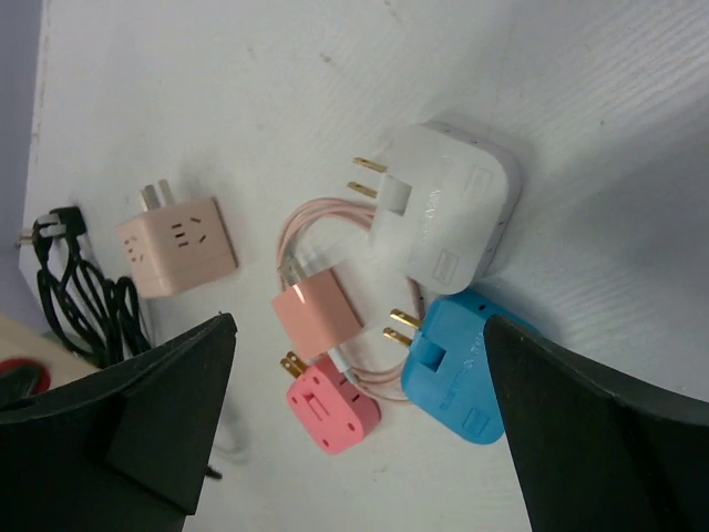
Told to pick the object farther left in the photo, which should the robot choose: the grey-white adapter at pixel (447, 196) or the pink charger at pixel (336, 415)?
Answer:
the pink charger
Should a gripper that must stay clear of the grey-white adapter at pixel (447, 196) avoid moving left from the pink charger, as seen by the camera?
Answer:
no
Ranked by vertical place in the image, with rank 1 nearest the top edge, which of the grey-white adapter at pixel (447, 196) or the blue adapter at pixel (447, 379) has the higher-numbered rank?
Answer:
the blue adapter
If this photo were rotated 180 degrees, which would then sit nearer the top edge, the grey-white adapter at pixel (447, 196) or the pink charger?
Answer:
the pink charger
In a camera coordinate system whose z axis points into the scene, would the pink charger sit at a higher z than the grey-white adapter at pixel (447, 196)?
Answer:
yes
